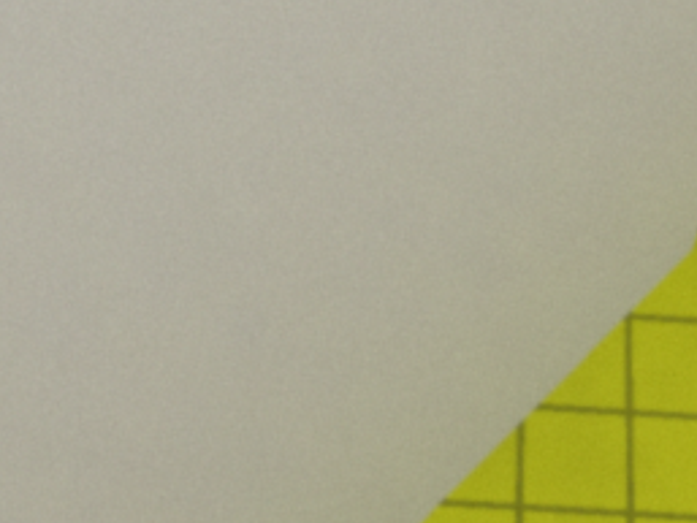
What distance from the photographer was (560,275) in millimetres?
626

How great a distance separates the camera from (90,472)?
0.43m

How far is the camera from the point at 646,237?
68.1cm

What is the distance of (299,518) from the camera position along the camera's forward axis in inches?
22.74
